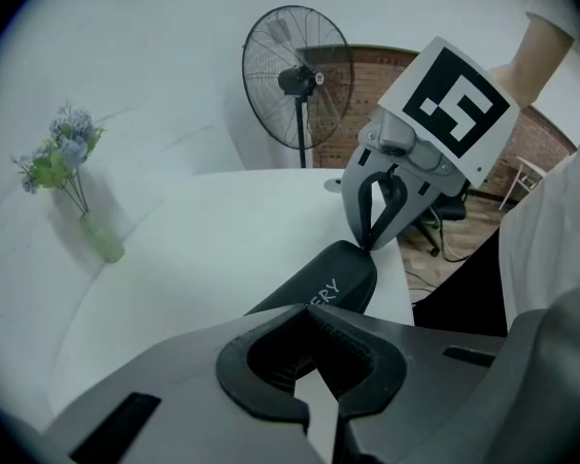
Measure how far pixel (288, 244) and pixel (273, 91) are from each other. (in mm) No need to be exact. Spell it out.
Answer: Eight hundred fifty-one millimetres
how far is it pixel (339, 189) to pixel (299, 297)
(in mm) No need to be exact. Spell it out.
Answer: Two hundred sixty-three millimetres
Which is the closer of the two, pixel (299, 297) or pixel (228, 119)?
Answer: Pixel (299, 297)
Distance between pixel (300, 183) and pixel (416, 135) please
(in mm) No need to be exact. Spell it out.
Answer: Two hundred ninety-three millimetres
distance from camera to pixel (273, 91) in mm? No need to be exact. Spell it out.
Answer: Six hundred thirty-seven millimetres
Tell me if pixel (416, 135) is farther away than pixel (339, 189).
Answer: No
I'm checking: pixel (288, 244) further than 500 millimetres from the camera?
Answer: No
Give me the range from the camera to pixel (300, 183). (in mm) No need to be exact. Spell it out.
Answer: Three hundred fifty-eight millimetres
